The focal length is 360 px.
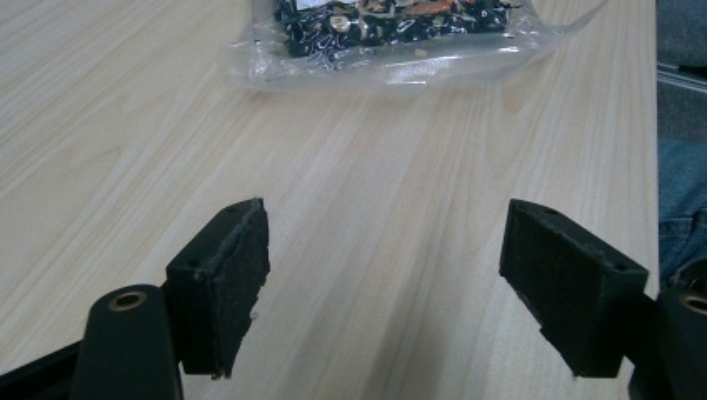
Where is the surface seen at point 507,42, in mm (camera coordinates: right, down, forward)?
(89, -92, 209)

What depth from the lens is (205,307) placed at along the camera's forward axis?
0.221 feet

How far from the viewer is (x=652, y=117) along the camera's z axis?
0.18 meters

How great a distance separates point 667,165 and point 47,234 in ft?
1.23

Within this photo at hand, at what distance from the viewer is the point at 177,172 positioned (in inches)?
6.53

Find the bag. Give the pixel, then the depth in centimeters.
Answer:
(401, 32), 19.9 centimeters

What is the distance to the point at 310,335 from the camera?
0.13 meters

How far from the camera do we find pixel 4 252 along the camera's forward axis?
0.15 m

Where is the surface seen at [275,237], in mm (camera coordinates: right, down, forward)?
(-32, 15, 150)

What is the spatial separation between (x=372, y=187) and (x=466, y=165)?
4.5cm

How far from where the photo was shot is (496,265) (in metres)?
0.14

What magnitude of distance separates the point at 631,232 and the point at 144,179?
21.4cm

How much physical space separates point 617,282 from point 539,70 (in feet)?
0.55

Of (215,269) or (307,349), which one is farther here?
(307,349)

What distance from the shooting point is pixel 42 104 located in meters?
0.19

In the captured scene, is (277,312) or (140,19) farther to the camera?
(140,19)

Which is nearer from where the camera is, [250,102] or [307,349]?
[307,349]

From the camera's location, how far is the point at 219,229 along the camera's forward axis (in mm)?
81
